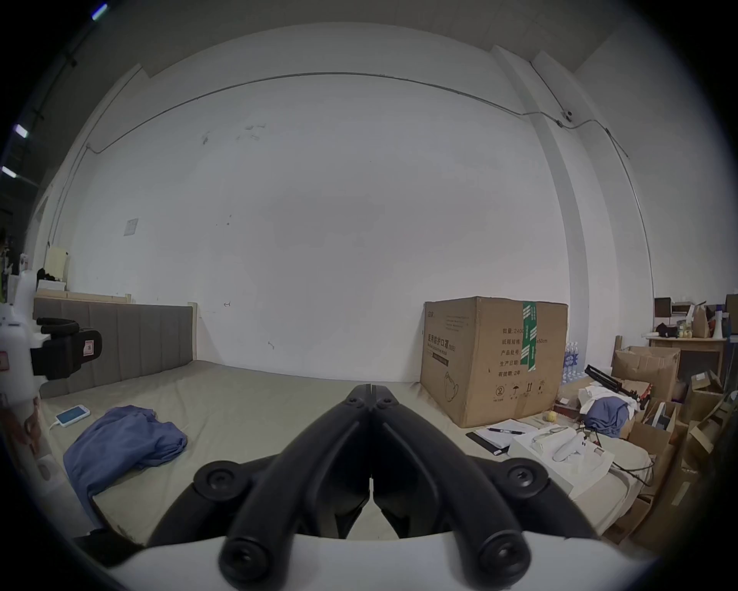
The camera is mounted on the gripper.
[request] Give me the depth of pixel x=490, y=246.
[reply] around 1.40 m
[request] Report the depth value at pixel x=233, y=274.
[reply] around 1.24 m
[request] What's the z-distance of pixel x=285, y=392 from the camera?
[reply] around 0.92 m
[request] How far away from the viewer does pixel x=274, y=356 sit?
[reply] around 1.23 m
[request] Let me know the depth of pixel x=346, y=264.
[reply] around 1.30 m
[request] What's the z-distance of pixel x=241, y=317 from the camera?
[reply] around 1.23 m
